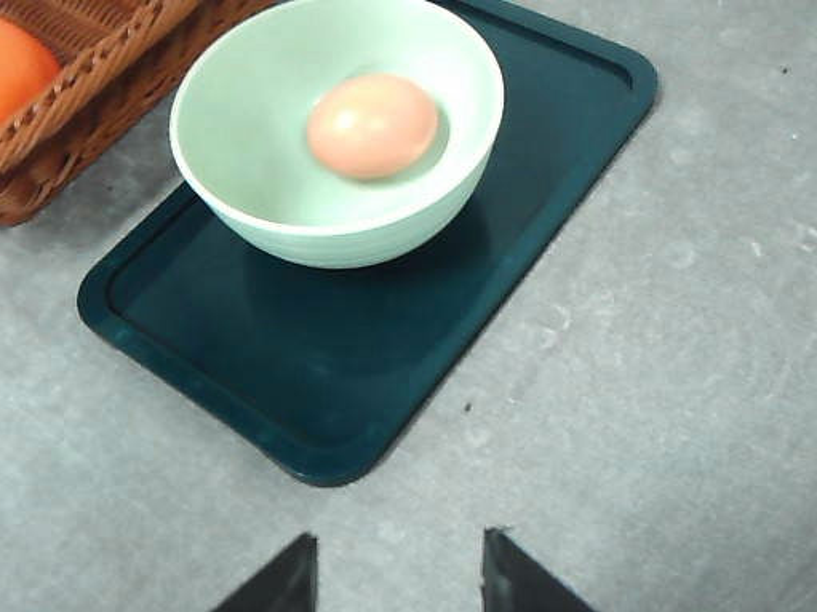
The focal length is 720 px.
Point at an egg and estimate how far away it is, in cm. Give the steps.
Pixel: (371, 127)
Opposite edges: (329, 169), (415, 83)
Size in the image = √((415 − 329)² + (169 − 83)²) = 122 px
True size ≈ 5.6 cm
Depth = focal length × true size / size in the image = 720 × 5.6 / 122 = 33.0 cm
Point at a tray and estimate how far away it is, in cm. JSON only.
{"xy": [314, 360], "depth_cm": 30.7}
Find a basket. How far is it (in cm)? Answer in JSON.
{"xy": [125, 51], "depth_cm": 32.1}
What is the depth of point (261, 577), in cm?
10.6
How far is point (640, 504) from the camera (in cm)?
27.2
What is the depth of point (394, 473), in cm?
28.5
